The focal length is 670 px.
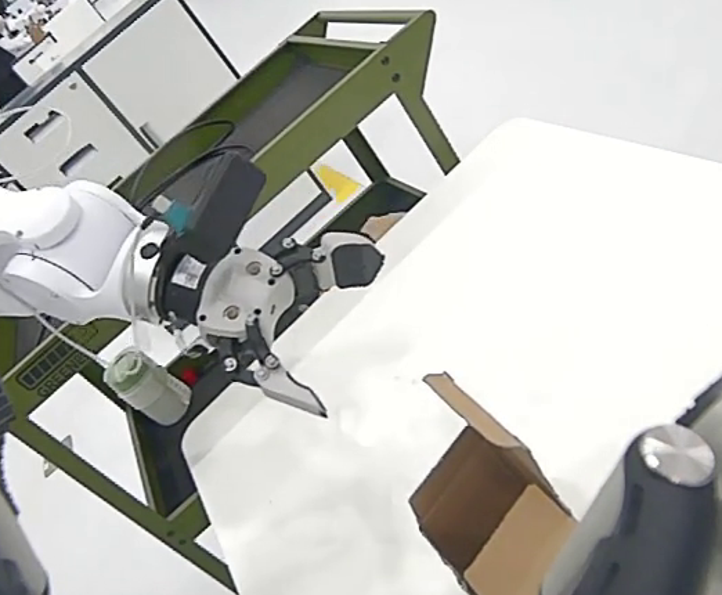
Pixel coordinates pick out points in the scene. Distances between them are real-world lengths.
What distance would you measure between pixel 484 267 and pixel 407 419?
18.8 cm

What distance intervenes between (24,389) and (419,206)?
0.54 meters

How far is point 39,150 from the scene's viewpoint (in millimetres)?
1648

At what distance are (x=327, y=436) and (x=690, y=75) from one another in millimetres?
1610

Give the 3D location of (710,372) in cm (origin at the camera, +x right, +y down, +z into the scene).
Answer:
(25.4, 5.6, 50.5)

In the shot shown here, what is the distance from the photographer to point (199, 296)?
475 mm

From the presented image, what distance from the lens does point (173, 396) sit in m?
1.14

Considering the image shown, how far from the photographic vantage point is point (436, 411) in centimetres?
63.2

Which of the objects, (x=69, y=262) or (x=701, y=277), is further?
(x=701, y=277)

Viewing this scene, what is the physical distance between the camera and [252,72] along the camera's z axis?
1.09 metres

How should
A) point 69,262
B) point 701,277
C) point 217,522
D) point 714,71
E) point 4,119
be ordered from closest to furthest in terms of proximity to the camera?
point 69,262
point 701,277
point 217,522
point 4,119
point 714,71

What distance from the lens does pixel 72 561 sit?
185.2cm

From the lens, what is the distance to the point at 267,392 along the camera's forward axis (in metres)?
0.46

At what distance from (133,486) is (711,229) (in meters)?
1.72

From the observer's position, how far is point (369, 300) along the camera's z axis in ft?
2.62

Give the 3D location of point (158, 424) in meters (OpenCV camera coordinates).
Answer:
(-0.374, 0.224, 1.164)

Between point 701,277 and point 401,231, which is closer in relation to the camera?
point 701,277
